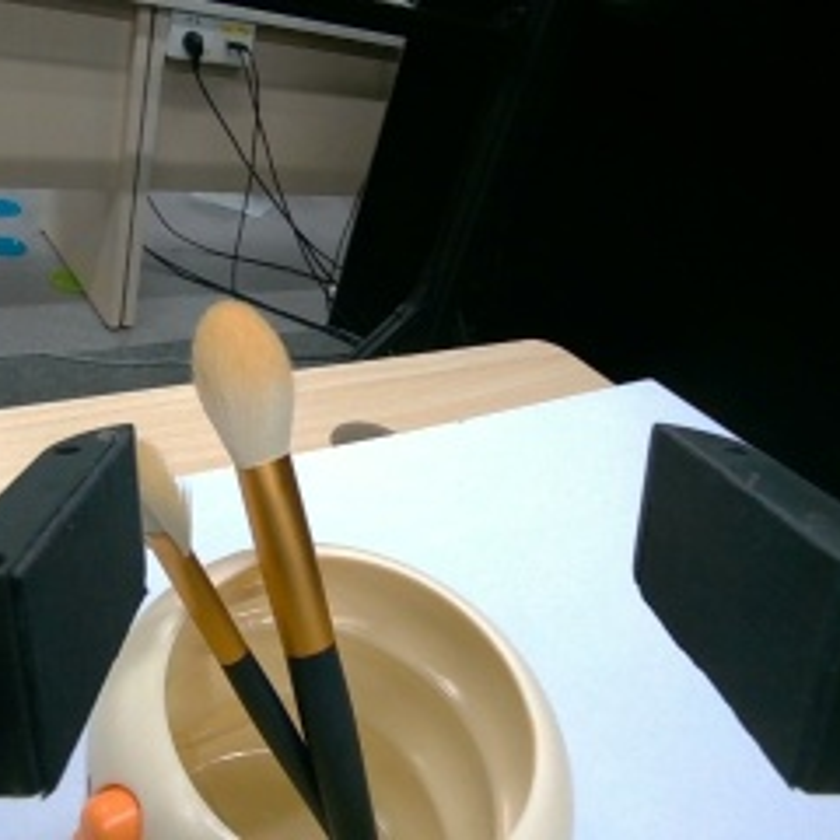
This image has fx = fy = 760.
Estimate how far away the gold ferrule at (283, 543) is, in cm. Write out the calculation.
Actual span ≈ 4.3 cm
Opposite edges: (263, 462), (310, 652)
Span in the image = sqrt((310 - 263)^2 + (652 - 462)^2) = 196 px
Depth = focal length * actual span / span in the image = 760 * 4.3 / 196 = 16.7 cm
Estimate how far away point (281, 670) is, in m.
0.202
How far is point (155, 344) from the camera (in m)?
1.700
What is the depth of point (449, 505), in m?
0.383
